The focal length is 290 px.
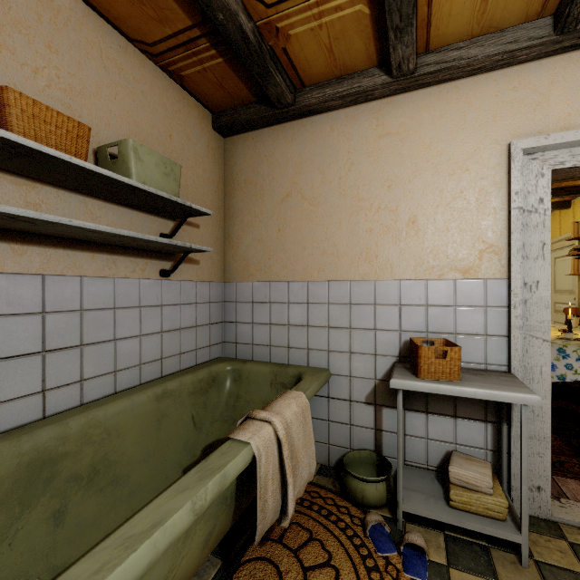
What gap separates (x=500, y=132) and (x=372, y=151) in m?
0.80

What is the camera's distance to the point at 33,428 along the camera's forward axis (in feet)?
4.19

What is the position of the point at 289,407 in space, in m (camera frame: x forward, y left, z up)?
(1.48, 0.00, -0.60)

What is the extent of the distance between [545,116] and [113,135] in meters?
2.59

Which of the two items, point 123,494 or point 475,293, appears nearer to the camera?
point 123,494

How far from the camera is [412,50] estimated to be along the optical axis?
172 cm

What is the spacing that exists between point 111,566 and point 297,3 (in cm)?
237

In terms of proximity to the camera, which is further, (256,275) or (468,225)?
(256,275)

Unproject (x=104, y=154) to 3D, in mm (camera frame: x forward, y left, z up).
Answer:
(1540, 984, 719)

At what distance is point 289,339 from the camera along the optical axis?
2.43m

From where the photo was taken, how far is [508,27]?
1695mm

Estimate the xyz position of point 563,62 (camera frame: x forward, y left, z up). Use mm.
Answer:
(1731, -1631, 1355)

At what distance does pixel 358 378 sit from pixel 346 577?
1106 mm

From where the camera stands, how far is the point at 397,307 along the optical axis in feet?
6.88

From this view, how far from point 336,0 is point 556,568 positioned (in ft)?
10.2

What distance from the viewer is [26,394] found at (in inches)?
52.0

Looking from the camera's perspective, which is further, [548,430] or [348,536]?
[548,430]

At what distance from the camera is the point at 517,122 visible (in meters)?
1.82

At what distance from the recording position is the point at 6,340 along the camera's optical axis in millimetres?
1256

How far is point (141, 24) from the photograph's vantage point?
1.67m

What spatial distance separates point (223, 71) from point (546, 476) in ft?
11.0
